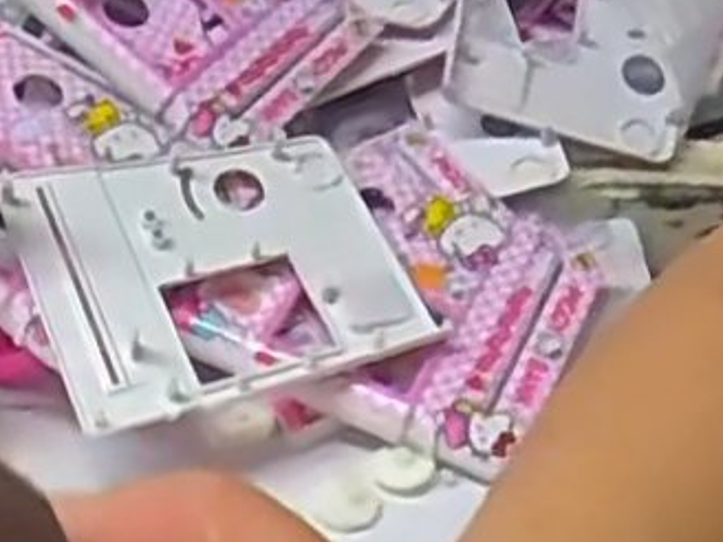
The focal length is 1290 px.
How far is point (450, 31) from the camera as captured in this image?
61.5cm

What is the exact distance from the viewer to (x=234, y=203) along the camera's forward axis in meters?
0.52

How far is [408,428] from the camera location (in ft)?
1.54

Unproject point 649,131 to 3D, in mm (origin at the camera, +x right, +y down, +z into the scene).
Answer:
(127, -63, 599)

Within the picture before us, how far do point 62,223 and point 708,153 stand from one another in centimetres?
30.1

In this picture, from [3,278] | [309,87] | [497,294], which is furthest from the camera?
[309,87]

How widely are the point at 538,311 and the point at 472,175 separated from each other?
0.299ft

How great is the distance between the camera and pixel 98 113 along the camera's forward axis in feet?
1.73

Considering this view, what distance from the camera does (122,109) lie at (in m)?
0.53

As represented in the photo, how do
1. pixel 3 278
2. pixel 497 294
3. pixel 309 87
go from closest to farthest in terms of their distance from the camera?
pixel 3 278, pixel 497 294, pixel 309 87

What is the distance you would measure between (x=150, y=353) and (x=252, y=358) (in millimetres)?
43

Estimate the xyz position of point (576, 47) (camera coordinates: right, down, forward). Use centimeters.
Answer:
(9.7, -10.3, 61.1)

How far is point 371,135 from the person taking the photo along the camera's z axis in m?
0.60

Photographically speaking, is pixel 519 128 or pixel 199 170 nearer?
pixel 199 170

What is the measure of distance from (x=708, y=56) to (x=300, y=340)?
0.837 feet

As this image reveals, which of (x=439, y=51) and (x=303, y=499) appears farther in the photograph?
(x=439, y=51)

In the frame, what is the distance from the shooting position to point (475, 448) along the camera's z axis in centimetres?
47.0

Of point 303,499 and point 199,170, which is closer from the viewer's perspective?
point 303,499

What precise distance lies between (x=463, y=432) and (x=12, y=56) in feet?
0.79

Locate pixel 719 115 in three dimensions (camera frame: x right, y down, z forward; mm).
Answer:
(167, -73, 634)

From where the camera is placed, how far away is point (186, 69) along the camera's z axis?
554mm

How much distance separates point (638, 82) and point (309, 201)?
0.612 ft

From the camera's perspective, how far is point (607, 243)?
23.06 inches
